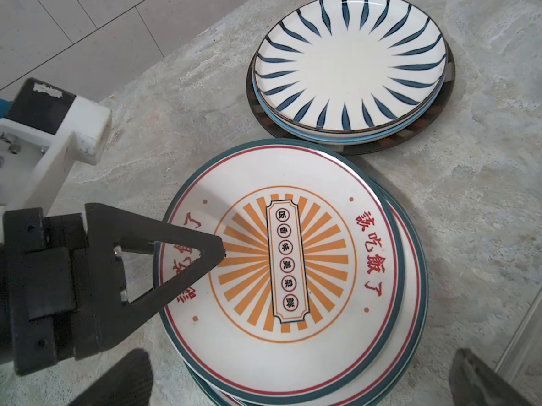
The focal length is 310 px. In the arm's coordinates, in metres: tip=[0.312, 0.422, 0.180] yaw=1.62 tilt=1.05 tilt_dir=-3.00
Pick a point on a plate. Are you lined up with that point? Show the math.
Plate: pixel (282, 323)
Going straight down, the gripper lands at: (319, 388)
Error right in the image ~ -0.024 m
Error up in the image ~ 0.037 m
Image right, in the arm's axes = (cos(yaw), sin(yaw)) = (cos(1.62), sin(1.62)) = (-0.049, 0.999)
Image up, in the arm's axes = (-sin(yaw), cos(yaw)) = (-0.999, -0.049)
Move = error right * image right + error up * image up = -0.024 * (-0.049, 0.999) + 0.037 * (-0.999, -0.049) = (-0.036, -0.026) m
New position = tip + move = (0.312, 0.422) + (-0.036, -0.026) = (0.276, 0.396) m
Distance to move = sqrt((-0.036)**2 + (-0.026)**2) = 0.044 m
Lined up (within 0.02 m)? 0.044 >= 0.02, so no
